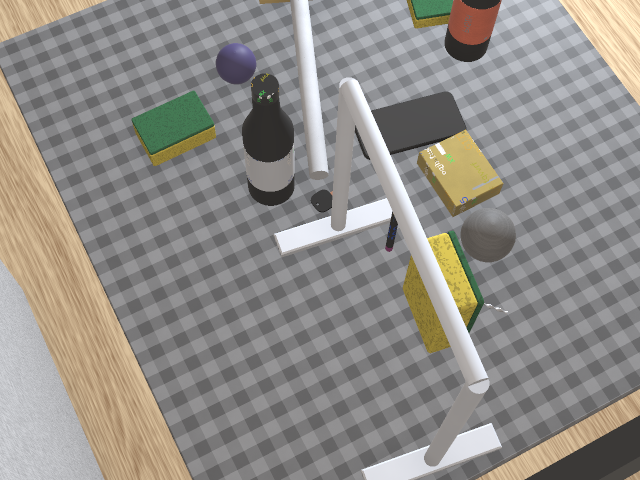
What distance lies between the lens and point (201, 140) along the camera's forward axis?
1249 millimetres

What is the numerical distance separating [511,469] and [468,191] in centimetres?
83.4

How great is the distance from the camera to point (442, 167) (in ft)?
3.997

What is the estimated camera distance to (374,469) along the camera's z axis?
1.081 meters

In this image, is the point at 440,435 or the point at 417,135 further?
the point at 417,135

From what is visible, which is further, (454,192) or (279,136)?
(454,192)

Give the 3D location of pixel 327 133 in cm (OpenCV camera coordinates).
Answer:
(1.0, -14.0, 127.0)

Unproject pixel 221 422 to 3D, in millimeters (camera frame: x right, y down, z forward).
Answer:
(-113, 210, 1112)

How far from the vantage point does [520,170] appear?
49.31 inches

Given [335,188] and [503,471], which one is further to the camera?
[503,471]

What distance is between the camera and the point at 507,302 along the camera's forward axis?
1178mm

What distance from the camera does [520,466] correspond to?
1850mm

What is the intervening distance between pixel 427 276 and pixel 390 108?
0.491m

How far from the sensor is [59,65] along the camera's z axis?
1.307m

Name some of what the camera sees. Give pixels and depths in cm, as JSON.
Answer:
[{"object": "ball", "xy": [488, 235], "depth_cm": 114.4}]

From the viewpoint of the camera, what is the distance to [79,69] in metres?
1.305

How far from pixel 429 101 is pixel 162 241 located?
39.7cm

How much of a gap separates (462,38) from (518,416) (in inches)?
19.60
